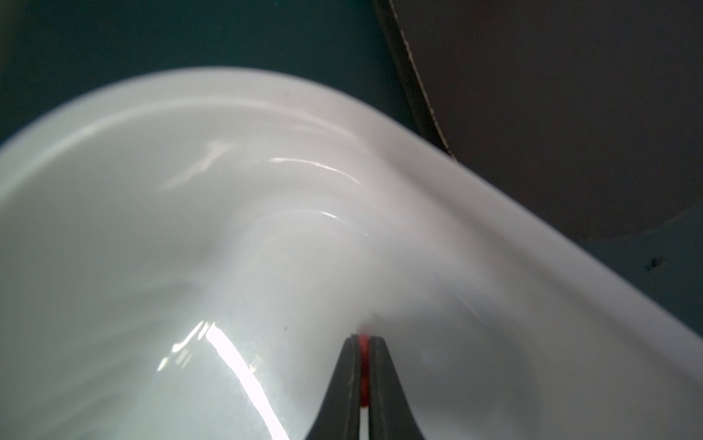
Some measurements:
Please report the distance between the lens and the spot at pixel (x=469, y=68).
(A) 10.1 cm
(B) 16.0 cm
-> (A) 10.1 cm
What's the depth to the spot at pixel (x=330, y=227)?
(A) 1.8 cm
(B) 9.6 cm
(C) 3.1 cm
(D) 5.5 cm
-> (B) 9.6 cm
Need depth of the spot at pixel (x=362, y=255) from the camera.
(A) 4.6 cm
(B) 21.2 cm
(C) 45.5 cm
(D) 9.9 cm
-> (D) 9.9 cm
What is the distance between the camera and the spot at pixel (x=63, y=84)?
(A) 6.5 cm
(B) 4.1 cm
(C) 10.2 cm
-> (C) 10.2 cm
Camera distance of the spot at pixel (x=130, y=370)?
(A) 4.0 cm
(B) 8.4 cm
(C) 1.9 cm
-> (B) 8.4 cm
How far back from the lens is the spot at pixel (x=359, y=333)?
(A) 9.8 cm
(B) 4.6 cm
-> (A) 9.8 cm
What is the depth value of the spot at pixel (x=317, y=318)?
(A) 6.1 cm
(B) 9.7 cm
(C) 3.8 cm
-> (B) 9.7 cm
